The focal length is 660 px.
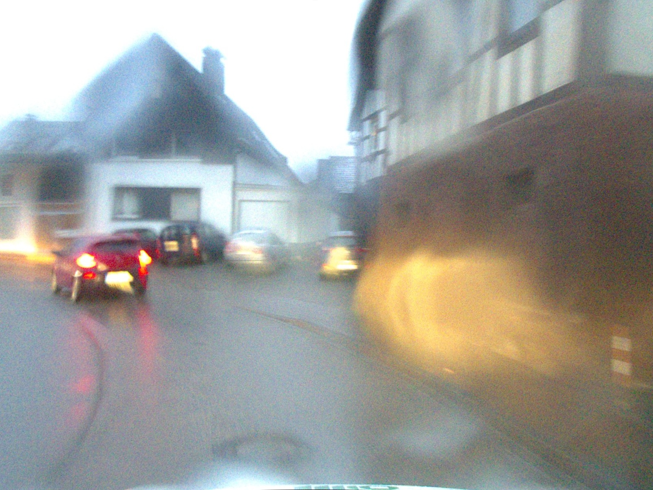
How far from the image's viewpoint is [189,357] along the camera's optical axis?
8.52 m

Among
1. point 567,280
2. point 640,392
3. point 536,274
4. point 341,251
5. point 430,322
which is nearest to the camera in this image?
point 640,392

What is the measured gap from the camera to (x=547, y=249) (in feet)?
24.0

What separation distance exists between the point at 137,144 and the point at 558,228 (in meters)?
25.1

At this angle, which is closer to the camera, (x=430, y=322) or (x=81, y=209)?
(x=430, y=322)

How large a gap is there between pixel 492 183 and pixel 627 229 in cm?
238

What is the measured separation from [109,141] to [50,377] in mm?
24042

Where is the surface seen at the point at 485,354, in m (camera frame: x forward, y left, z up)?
(8.53, -2.05, -1.34)

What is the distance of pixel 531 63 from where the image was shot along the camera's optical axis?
7777 mm

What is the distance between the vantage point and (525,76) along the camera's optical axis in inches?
309

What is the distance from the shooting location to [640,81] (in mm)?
5913

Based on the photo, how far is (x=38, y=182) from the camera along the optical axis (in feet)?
101

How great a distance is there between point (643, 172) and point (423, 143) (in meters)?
5.01

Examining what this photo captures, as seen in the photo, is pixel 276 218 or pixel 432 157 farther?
pixel 276 218

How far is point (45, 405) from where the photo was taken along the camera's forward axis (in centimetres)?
619

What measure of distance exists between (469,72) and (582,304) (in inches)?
161

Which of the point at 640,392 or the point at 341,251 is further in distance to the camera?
the point at 341,251

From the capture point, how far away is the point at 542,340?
24.0 feet

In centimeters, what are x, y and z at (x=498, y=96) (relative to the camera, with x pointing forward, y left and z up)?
(843, -219, 179)

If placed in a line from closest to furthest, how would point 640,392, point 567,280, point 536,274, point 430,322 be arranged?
point 640,392 → point 567,280 → point 536,274 → point 430,322

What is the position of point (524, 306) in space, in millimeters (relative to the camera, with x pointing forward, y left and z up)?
(7812, -2332, -682)

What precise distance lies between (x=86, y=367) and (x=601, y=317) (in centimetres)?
580

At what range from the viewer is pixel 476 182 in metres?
9.07
